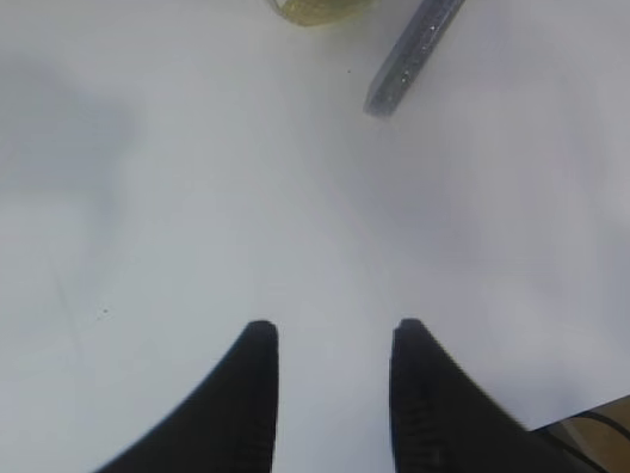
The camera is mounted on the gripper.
pixel 143,314 distance from lens	0.299m
pixel 308,379 distance from lens	0.322m
pixel 319,323 distance from lens	0.321m
pixel 368,139 distance from lens	0.318m
